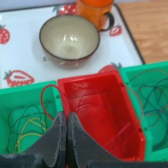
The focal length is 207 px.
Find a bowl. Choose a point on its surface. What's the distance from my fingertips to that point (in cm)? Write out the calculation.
Where the fingertips would meet: at (67, 119), depth ≈ 14.9 cm
Bowl: at (70, 40), depth ≈ 49.1 cm
Forward = object depth - fingertip depth = 49.1 - 14.9 = 34.2 cm
Right of the fingertips ≈ 0.5 cm
Down from the fingertips ≈ -14.3 cm
Total distance = √(forward² + right² + down²) = √(34.2² + 0.5² + (-14.3)²) = 37.1 cm
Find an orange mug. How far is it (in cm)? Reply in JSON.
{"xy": [94, 0], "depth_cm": 50.5}
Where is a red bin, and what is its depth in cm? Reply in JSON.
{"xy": [91, 79], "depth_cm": 38.9}
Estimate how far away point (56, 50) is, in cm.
48.6
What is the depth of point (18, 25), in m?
0.53
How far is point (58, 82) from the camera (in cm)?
37.4
